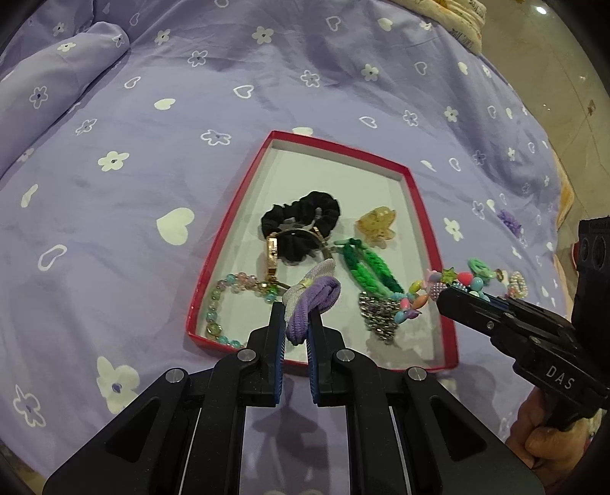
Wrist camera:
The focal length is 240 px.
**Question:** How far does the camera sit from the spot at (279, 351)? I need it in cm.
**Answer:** ~8.5cm

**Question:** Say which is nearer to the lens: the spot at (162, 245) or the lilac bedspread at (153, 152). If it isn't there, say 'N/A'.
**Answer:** the spot at (162, 245)

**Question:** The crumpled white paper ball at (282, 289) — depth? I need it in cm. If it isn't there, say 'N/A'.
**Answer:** N/A

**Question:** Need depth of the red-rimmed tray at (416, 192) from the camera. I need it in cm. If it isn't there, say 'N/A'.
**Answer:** ~28.1cm

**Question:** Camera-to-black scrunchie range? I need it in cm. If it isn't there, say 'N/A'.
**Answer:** ~22.6cm

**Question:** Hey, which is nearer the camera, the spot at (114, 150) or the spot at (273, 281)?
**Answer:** the spot at (273, 281)

